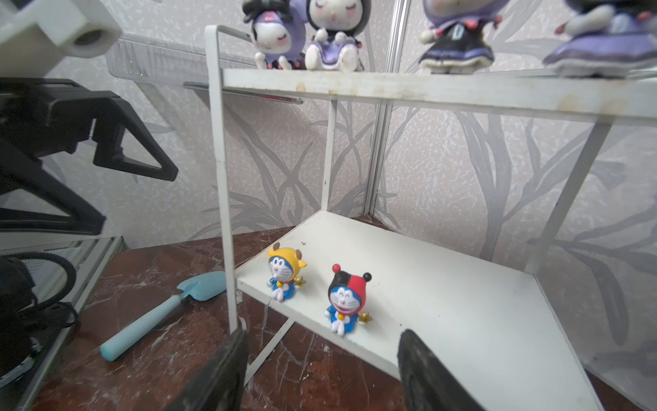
Using the yellow toy at pixel x=284, y=271 as the anchor, which vertical direction in the image is the leg at pixel x=224, y=195? Answer up or down. -> up
If the leg at pixel x=224, y=195 were picked up and set down at the red-black toy at pixel x=346, y=302, which way would it have moved across the image: left or right? -> right
To get the leg at pixel x=224, y=195 onto the red-black toy at pixel x=346, y=302, is the required image direction down or up? -> down
which way sideways does the yellow toy at pixel x=284, y=271 need to go in the picture to line up with the gripper? -> right
